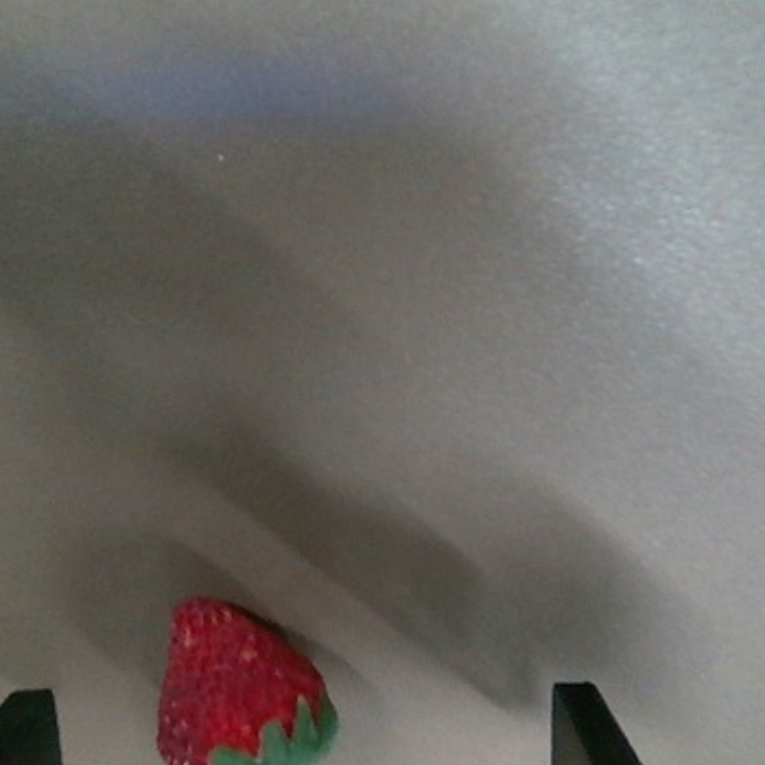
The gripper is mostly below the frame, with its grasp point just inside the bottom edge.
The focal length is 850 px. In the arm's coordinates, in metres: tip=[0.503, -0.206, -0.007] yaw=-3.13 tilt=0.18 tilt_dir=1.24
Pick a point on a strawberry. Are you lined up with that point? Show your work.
Strawberry: pixel (250, 720)
Going straight down, the gripper lands at: (308, 759)
Error right in the picture ≈ -0.008 m
Error up in the picture ≈ 0.017 m
Picture right, in the arm's axes = (cos(yaw), sin(yaw)) = (cos(-3.13), sin(-3.13)) = (-1.000, -0.012)
Picture up, in the arm's axes = (-sin(yaw), cos(yaw)) = (0.012, -1.000)
Move = error right × picture right + error up × picture up = -0.008 × (-1.000, -0.012) + 0.017 × (0.012, -1.000) = (0.008, -0.017) m
Goal = tip + move = (0.503, -0.206) + (0.008, -0.017) = (0.511, -0.223) m
Distance to move = √(0.008² + (-0.017)²) = 0.019 m
Lined up (within 0.02 m)? 0.019 < 0.02, so yes
